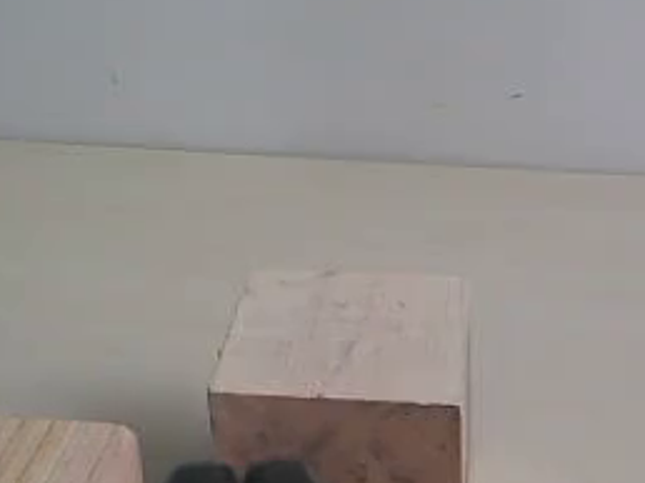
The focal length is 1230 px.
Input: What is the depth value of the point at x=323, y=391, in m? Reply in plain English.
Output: The point at x=323, y=391 appears at a camera distance of 0.380 meters.
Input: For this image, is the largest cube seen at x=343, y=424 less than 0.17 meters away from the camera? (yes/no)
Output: no
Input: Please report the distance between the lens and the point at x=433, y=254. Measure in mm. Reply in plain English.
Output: The point at x=433, y=254 sits 620 millimeters from the camera.
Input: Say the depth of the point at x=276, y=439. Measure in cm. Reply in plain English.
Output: The point at x=276, y=439 lies at roughly 38.8 centimeters from the camera.
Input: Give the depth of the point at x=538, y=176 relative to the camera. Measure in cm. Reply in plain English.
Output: Along the camera's viewing axis, the point at x=538, y=176 is 69.4 centimeters out.
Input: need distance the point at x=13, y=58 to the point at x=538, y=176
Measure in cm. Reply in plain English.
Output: distance from the point at x=13, y=58 to the point at x=538, y=176 is roughly 33.2 centimeters
